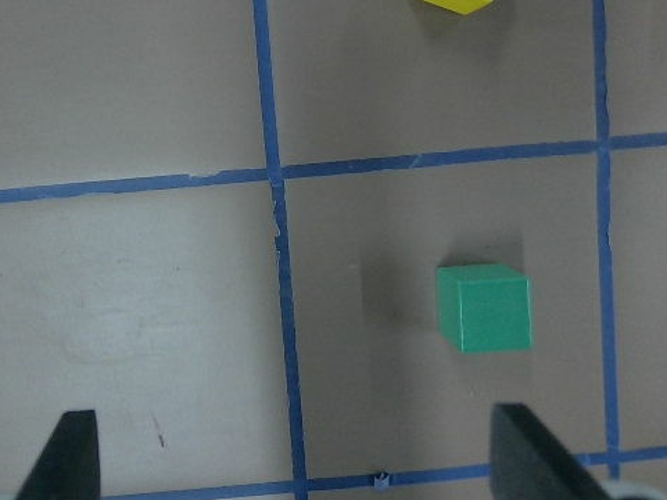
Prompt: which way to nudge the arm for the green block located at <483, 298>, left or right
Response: right

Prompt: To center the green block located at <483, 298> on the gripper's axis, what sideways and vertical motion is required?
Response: right by 151 mm, down by 44 mm

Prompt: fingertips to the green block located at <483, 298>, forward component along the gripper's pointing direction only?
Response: 267 mm

